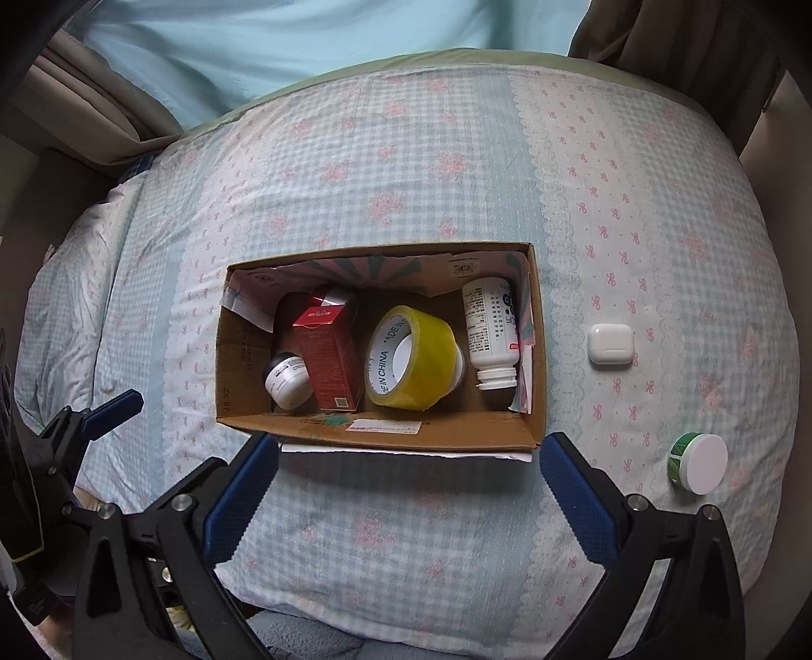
> Does a rightward nudge carry the white earbud case near (610, 344) away from the centre or toward the centre of the image?
away from the centre
> With x increasing rightward in the image, would sorting the list [the white pill bottle near (492, 330), the white cream jar] by descending x leave it unchanged?
yes
> From the camera's view, which way should the white pill bottle near (492, 330) not be slid if it is meant to get closer to the white cream jar sideways: right or left?
right
